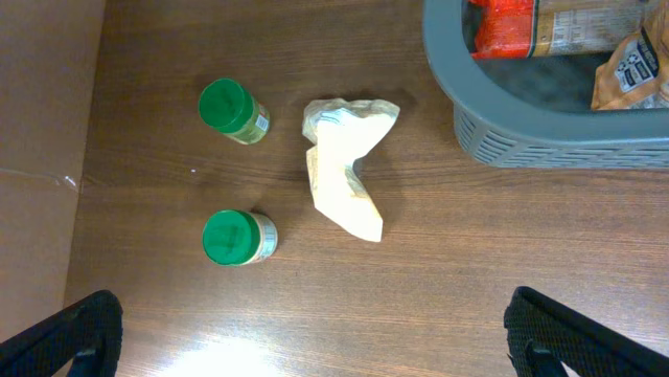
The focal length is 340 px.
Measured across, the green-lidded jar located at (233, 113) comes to 2.3in.
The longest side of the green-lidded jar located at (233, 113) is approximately 3.7in.
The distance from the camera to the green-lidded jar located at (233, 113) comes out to 16.7in.
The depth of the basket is 6.8in.
